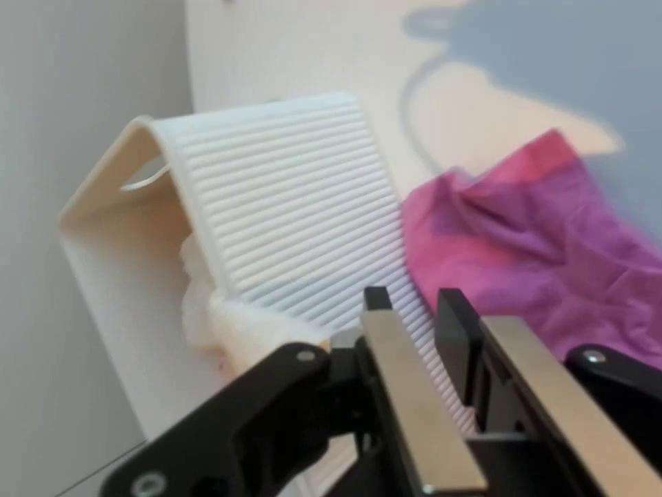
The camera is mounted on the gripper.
<question>Which is at a greater distance from the camera, point column 384, row 466 or point column 359, row 113?
[1] point column 384, row 466
[2] point column 359, row 113</question>
<answer>2</answer>
<question>How far does point column 341, row 287 lie from the point of view of this shot?
[1] 0.316 metres
[2] 1.297 metres
[3] 0.640 metres
[4] 0.156 metres</question>
<answer>1</answer>
<question>Quick sanity check: point column 525, row 472 more than 0.07 metres out from the camera?
[1] No
[2] Yes</question>
<answer>2</answer>
<question>how far away is point column 279, row 291 from the camera in this shot
[1] 0.130 metres
[2] 0.284 metres</question>
<answer>2</answer>
<question>Need depth of point column 261, row 300 from the camera.
[1] 0.510 metres
[2] 0.275 metres</question>
<answer>2</answer>
